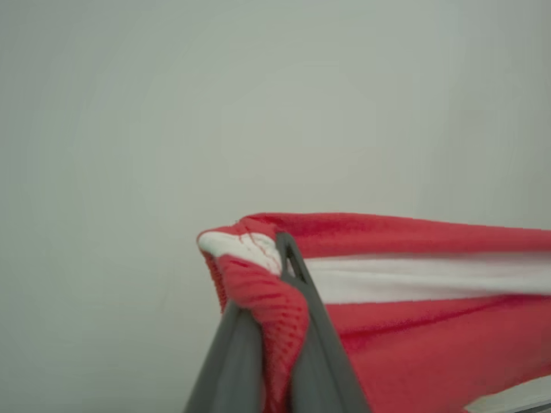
* **the spot at (154, 77) depth:** 371 millimetres
* **point-to-point distance the spot at (203, 145)–the spot at (154, 77):** 107 millimetres
* **nearer the camera, the spot at (203, 145) or the spot at (406, 109):** the spot at (203, 145)
* **3D distance between the spot at (406, 109) and the spot at (325, 27):** 187 millimetres
